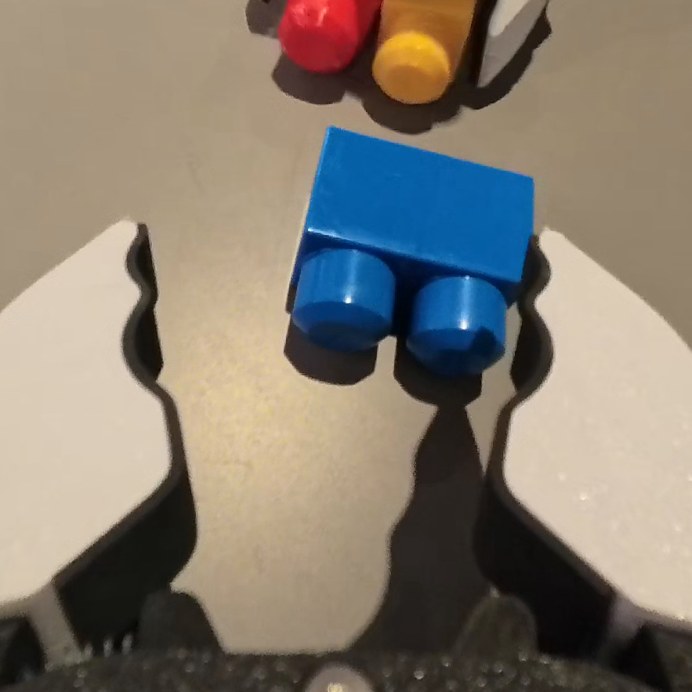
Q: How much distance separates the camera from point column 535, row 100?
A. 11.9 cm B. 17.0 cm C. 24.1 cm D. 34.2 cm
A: C
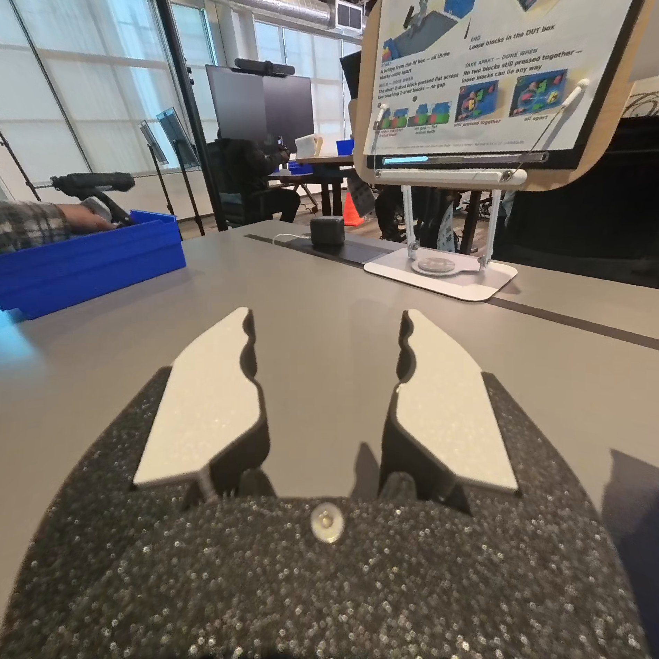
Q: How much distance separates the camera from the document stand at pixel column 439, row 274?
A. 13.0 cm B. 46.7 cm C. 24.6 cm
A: B
